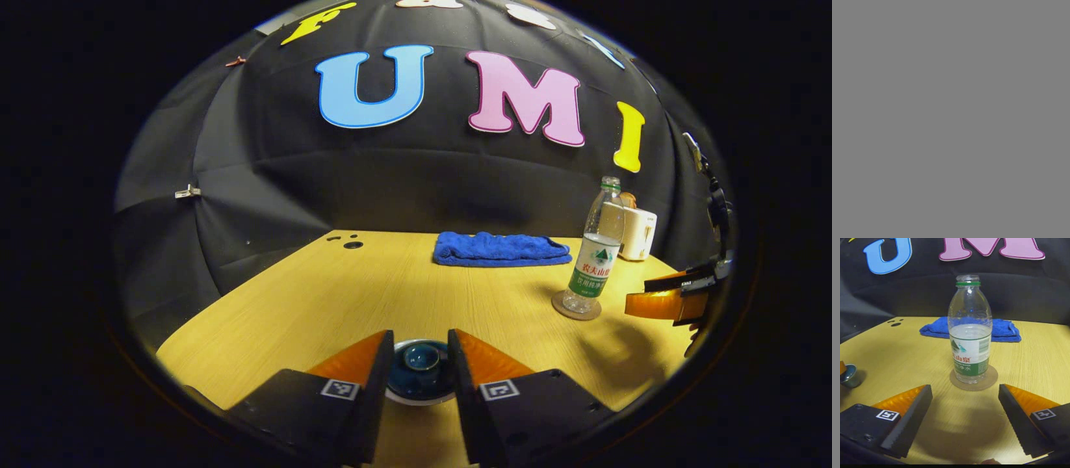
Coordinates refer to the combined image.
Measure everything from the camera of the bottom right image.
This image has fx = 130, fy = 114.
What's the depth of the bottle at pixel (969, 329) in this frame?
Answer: Around 18.0 cm.
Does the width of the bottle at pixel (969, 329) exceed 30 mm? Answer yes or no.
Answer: Yes.
